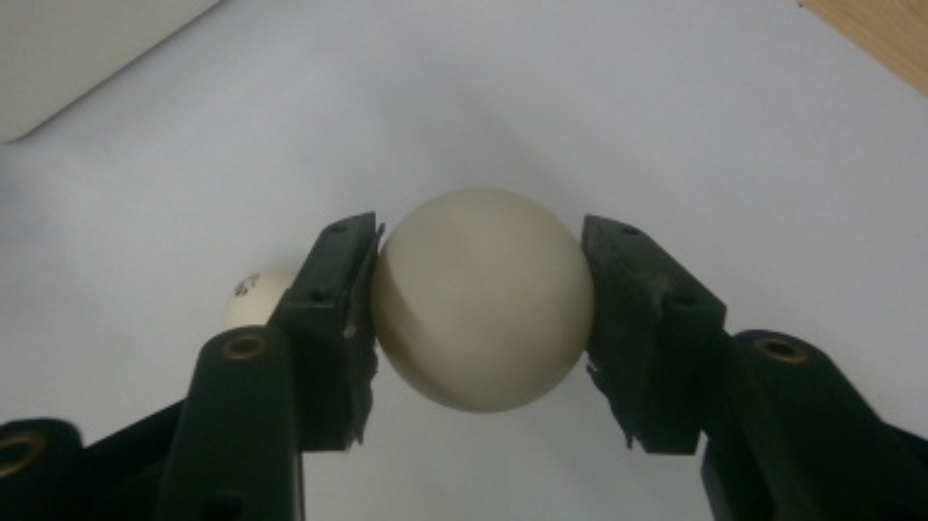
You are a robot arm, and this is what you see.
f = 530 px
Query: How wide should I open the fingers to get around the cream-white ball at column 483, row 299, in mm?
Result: 37 millimeters
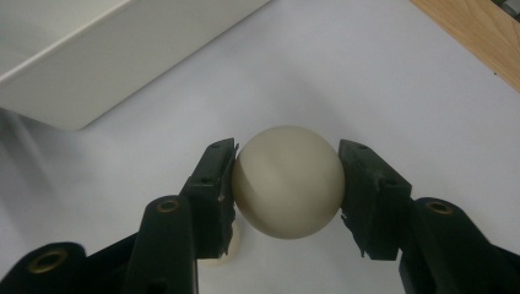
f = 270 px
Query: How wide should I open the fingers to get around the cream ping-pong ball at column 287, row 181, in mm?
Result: 38 millimeters
